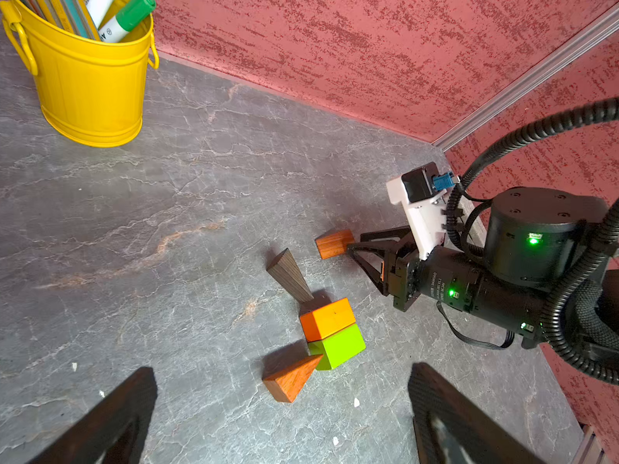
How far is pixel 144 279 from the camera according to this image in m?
0.237

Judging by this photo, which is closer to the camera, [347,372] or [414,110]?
[347,372]

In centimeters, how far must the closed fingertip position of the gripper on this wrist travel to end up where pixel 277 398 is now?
20.1

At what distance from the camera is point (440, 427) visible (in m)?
0.084

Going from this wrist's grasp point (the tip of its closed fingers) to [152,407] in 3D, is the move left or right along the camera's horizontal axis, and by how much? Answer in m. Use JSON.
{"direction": "left", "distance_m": 0.047}

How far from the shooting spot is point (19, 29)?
166 mm

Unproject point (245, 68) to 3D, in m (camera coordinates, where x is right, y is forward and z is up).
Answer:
(-0.113, 0.446, 0.268)

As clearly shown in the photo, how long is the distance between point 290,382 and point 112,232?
221 mm

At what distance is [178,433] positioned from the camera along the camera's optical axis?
0.210 metres

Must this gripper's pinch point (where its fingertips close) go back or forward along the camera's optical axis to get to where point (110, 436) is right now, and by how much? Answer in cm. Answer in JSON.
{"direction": "back", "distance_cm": 2.9}

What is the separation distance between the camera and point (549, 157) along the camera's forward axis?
69.9 centimetres

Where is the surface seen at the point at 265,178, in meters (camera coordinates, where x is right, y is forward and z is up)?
(-0.067, 0.380, 0.074)

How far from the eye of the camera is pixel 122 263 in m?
0.231

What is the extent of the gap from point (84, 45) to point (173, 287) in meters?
0.198

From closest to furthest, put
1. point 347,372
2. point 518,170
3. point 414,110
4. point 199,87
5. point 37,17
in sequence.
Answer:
1. point 37,17
2. point 347,372
3. point 199,87
4. point 414,110
5. point 518,170

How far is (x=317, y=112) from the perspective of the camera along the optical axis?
1.742 ft

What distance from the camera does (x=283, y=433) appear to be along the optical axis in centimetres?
26.0

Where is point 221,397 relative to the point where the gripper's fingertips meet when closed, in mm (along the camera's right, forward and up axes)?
(-74, 143, -96)

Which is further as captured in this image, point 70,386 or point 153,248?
point 153,248

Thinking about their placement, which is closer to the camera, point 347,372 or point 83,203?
point 83,203

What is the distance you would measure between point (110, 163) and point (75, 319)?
5.95 inches

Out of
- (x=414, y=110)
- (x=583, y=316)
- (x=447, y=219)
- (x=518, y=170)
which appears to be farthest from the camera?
(x=518, y=170)

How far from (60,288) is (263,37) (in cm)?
41.8

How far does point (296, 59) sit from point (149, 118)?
0.279m

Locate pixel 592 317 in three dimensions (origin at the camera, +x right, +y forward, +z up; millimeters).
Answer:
(217, 226, -62)

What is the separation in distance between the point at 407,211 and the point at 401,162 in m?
0.400

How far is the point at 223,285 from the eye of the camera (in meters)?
0.280
